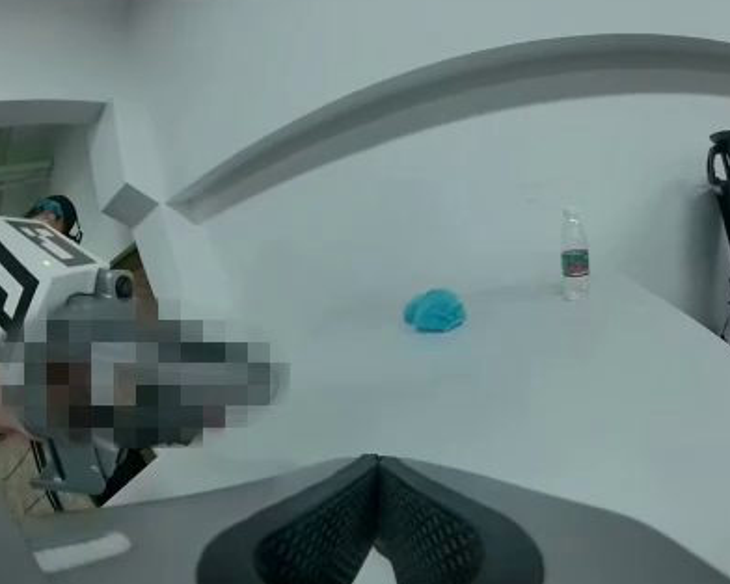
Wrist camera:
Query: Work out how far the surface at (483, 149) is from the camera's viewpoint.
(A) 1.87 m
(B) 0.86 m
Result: (B) 0.86 m
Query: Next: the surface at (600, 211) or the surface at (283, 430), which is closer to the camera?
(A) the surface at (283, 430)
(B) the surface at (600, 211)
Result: (A) the surface at (283, 430)
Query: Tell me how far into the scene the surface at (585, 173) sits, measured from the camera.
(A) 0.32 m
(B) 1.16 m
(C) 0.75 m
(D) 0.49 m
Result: (C) 0.75 m
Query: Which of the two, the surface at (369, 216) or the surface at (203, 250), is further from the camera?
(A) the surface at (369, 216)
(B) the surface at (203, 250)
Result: (B) the surface at (203, 250)
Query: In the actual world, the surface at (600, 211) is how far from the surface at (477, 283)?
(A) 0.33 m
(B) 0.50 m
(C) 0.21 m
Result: (B) 0.50 m
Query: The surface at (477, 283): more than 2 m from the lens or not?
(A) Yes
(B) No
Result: (B) No
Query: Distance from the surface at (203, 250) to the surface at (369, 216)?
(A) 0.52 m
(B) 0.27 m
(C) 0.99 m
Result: (C) 0.99 m
